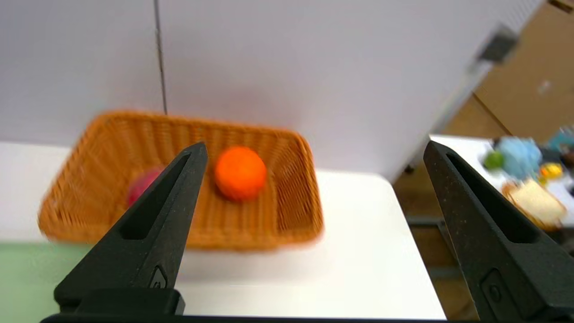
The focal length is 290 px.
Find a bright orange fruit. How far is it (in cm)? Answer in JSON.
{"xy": [240, 166], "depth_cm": 38.5}
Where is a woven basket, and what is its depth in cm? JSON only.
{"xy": [132, 141], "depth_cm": 41.8}
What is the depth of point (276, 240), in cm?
31.7
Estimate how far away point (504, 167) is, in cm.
108.4
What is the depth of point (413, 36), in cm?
36.1
